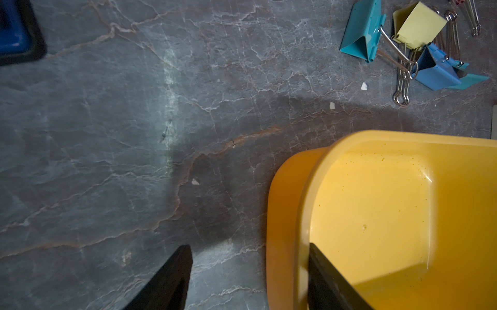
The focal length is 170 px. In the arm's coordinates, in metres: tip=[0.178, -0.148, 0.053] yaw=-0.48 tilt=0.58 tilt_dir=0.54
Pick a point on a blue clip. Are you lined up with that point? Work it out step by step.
Blue clip: at (366, 20)
Where the gripper would land: (228, 222)
Error right in the image ≈ 0.123 m
Error up in the image ≈ 0.165 m
Image right, in the arm's axes = (cos(yaw), sin(yaw)) = (cos(-0.48), sin(-0.48)) = (0.887, -0.462)
Image up, in the arm's axes = (-sin(yaw), cos(yaw)) = (0.462, 0.887)
Move = error right · image right + error up · image up = 0.123 · (0.887, -0.462) + 0.165 · (0.462, 0.887) = (0.185, 0.090) m
New position = tip + move = (0.178, -0.148) + (0.185, 0.090) = (0.363, -0.058) m
Length of the move = √(0.185² + 0.090²) = 0.206 m
Lined up (within 0.02 m)? 0.206 ≥ 0.02, so no
